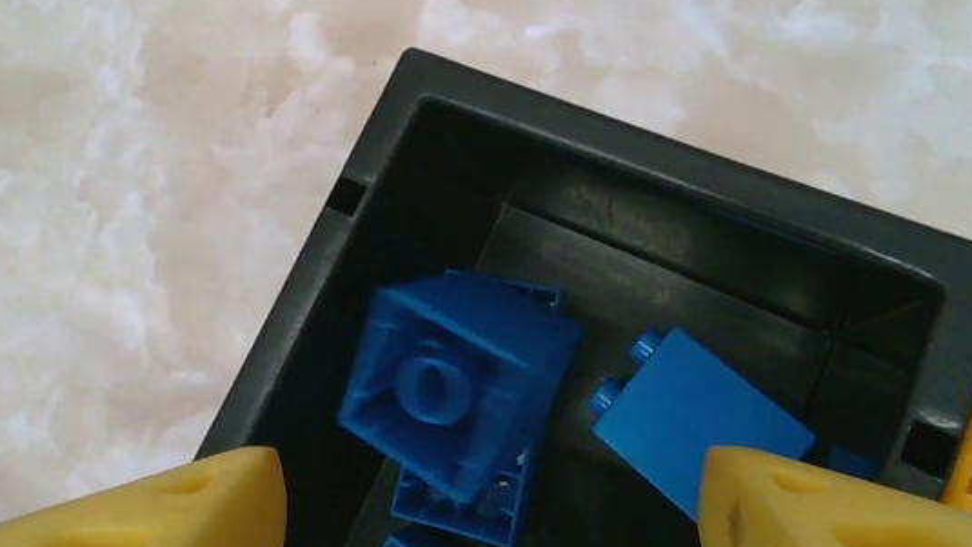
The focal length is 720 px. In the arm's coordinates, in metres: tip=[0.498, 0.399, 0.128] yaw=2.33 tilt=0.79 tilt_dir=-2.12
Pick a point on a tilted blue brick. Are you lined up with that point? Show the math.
Tilted blue brick: pixel (453, 389)
Going straight down, the gripper lands at: (591, 459)
Gap right in the image ≈ -0.024 m
Gap up in the image ≈ 0.016 m
Image right, in the arm's axes = (cos(yaw), sin(yaw)) = (cos(2.33), sin(2.33)) = (-0.688, 0.725)
Image up, in the arm's axes = (-sin(yaw), cos(yaw)) = (-0.725, -0.688)
Move = gap right × image right + gap up × image up = -0.024 × (-0.688, 0.725) + 0.016 × (-0.725, -0.688) = (0.005, -0.028) m
Target = tip + move = (0.498, 0.399) + (0.005, -0.028) = (0.503, 0.371) m
Distance to move = √(0.005² + (-0.028)²) = 0.028 m
Lined up (within 0.02 m)? 0.028 ≥ 0.02, so no
